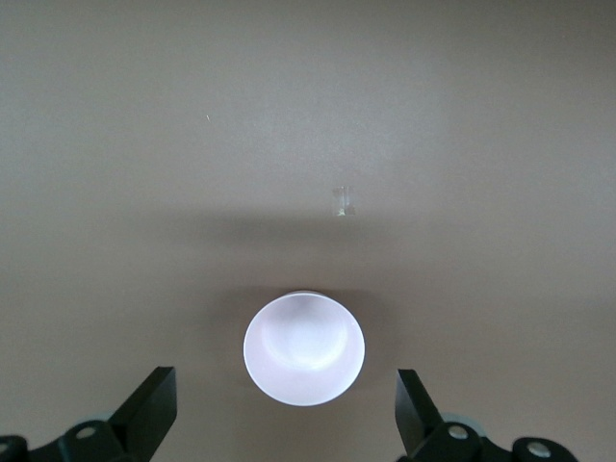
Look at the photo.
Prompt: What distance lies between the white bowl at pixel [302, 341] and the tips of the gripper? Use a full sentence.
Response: The straight-line distance between the gripper tips and the white bowl is 253 millimetres.

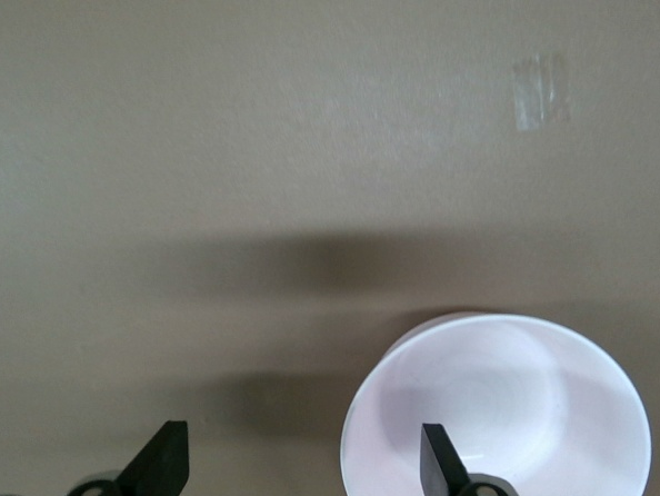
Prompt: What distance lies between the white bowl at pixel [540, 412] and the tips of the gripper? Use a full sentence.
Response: The straight-line distance between the gripper tips and the white bowl is 119 millimetres.

